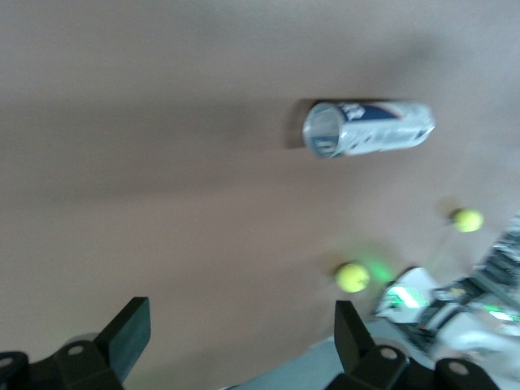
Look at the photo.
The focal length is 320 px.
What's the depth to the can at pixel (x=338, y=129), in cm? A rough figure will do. Maybe 42 centimetres.
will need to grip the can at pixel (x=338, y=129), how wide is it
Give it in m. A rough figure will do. I'd estimate 0.07 metres.
